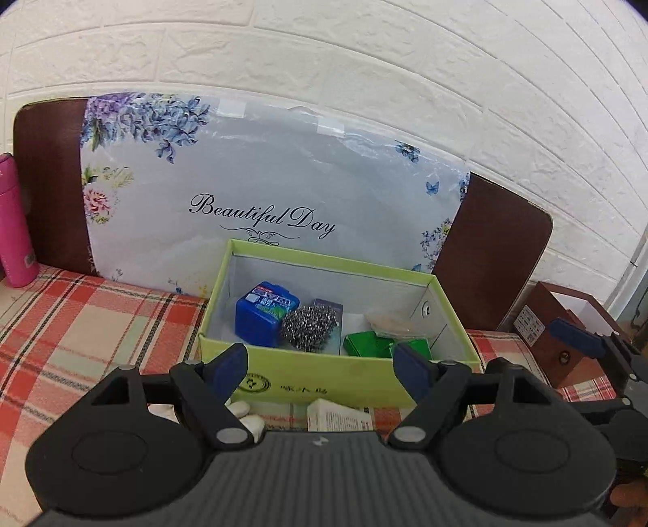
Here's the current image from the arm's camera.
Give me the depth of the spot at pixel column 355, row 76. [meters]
0.28 m

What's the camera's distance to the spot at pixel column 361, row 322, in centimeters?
42 cm

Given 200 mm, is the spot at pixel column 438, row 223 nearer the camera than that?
No

